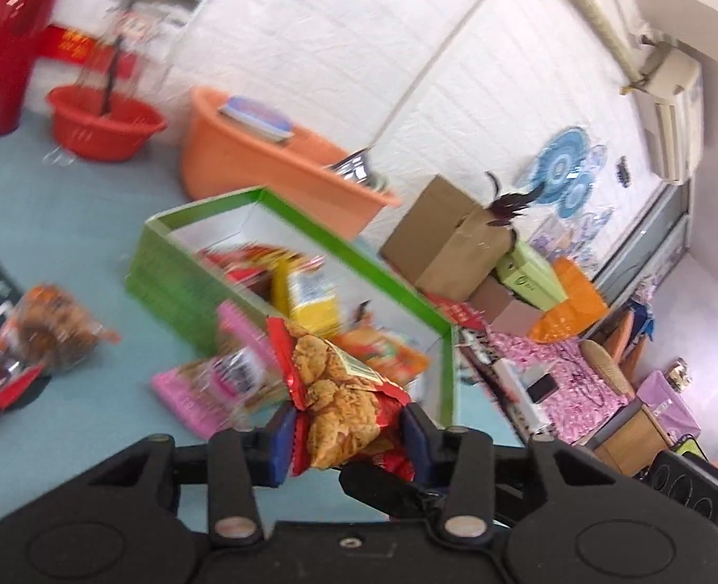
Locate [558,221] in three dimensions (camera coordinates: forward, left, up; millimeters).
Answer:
(1335, -758, 280)

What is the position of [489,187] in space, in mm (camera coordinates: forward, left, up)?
(1029, -366, 297)

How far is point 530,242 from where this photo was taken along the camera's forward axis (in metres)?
1.337

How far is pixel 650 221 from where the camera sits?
1.790m

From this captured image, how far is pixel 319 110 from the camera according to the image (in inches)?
26.01

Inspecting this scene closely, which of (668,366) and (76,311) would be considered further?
(668,366)

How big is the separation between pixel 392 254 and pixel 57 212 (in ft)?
2.529

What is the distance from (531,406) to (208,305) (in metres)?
0.710

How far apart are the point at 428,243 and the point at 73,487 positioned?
87.8cm

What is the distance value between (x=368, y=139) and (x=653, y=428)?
2.431 meters

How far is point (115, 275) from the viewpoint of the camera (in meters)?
0.278

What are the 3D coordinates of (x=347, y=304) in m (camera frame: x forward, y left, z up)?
(0.456, 0.013, -0.015)

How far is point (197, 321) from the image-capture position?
0.264 m

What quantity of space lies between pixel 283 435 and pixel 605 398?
171.0 cm

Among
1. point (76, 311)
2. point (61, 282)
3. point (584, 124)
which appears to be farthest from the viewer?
point (584, 124)

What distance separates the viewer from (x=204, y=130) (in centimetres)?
40.6

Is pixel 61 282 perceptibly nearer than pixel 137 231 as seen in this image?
Yes

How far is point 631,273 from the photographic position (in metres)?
2.305

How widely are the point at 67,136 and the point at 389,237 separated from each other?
29.92 inches

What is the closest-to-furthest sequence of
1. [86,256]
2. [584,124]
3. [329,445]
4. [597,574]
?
[597,574] < [329,445] < [86,256] < [584,124]

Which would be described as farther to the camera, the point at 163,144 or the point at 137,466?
the point at 163,144

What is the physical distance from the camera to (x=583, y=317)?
4.061 ft

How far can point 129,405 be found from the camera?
0.203 metres
